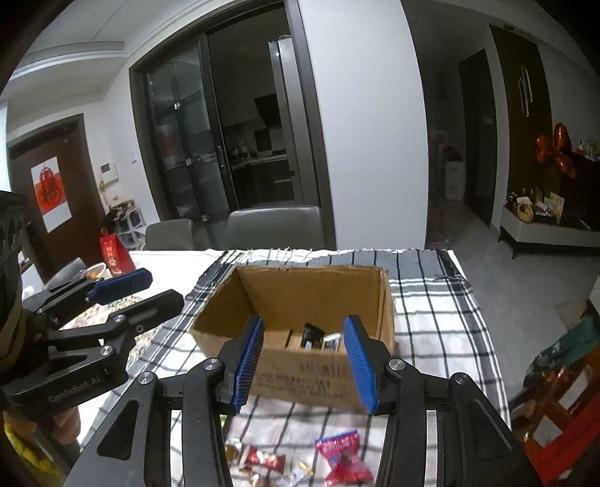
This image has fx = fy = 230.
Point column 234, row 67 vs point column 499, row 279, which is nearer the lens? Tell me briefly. Point column 499, row 279, by the look of it.
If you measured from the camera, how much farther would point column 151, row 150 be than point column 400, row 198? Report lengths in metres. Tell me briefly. By about 0.31 meters.
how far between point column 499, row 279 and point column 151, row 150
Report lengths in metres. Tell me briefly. Approximately 3.14 meters.
